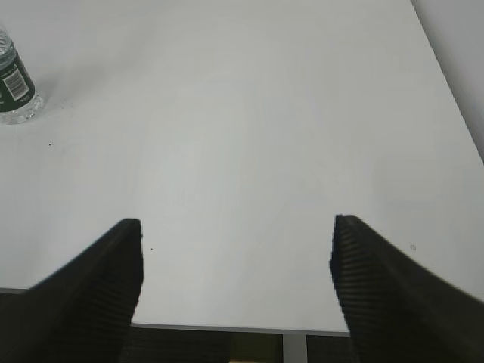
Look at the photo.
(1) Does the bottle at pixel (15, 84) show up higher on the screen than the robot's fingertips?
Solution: Yes
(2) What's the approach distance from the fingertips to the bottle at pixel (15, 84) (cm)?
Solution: About 31.2cm
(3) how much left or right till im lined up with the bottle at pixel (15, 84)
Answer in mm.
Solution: Left: 237mm
